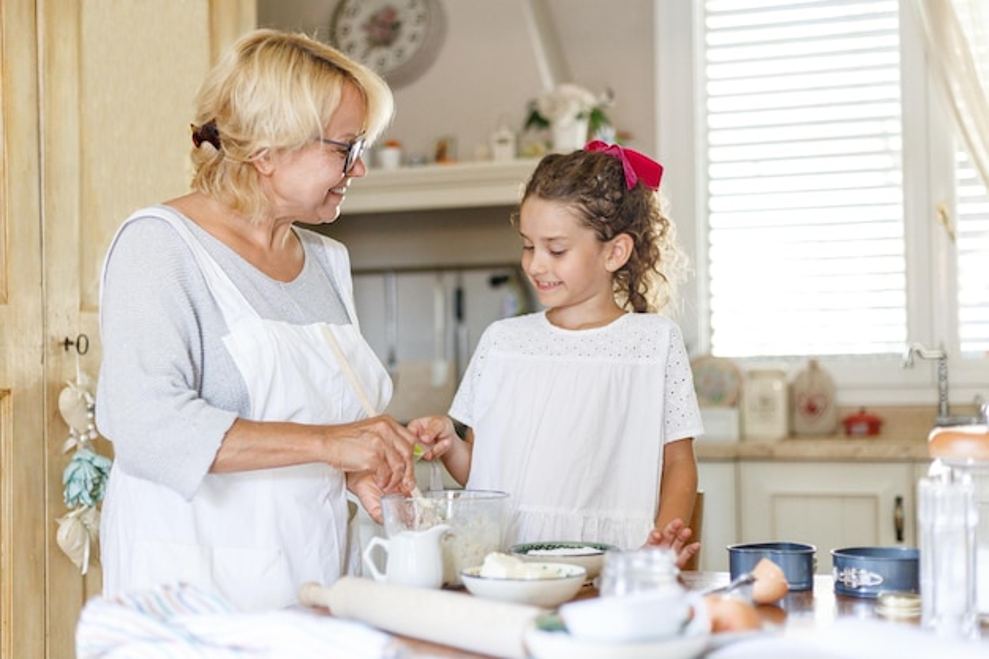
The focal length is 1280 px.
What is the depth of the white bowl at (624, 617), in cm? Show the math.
Endpoints: (564, 627), (705, 605)
Physical size ≈ 11.6 cm
Size in the image = √((705 - 564)² + (627 - 605)²) = 143 px
Depth = focal length × physical size / size in the image = 1280 × 11.6 / 143 = 103.8 cm
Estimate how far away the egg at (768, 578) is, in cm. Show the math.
Endpoints: (766, 558), (766, 604)
Physical size ≈ 4.8 cm
Size in the image = 604 - 558 = 46 px
Depth = focal length × physical size / size in the image = 1280 × 4.8 / 46 = 133.6 cm
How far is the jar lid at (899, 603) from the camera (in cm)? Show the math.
Endpoints: (877, 605), (921, 605)
Physical size ≈ 4.5 cm
Size in the image = 921 - 877 = 44 px
Depth = focal length × physical size / size in the image = 1280 × 4.5 / 44 = 130.9 cm
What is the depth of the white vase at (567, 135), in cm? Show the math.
Endpoints: (550, 135), (588, 135)
Physical size ≈ 11.1 cm
Size in the image = 588 - 550 = 38 px
Depth = focal length × physical size / size in the image = 1280 × 11.1 / 38 = 373.9 cm
